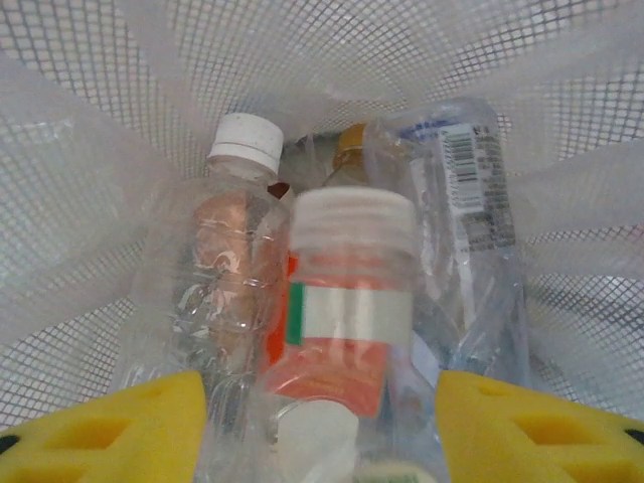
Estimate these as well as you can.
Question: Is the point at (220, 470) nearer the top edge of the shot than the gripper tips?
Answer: no

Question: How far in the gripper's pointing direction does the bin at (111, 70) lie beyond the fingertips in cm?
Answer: 5.2 cm

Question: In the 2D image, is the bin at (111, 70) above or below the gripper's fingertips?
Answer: above

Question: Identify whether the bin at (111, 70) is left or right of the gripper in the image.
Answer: left

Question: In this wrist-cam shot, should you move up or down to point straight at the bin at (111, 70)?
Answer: up

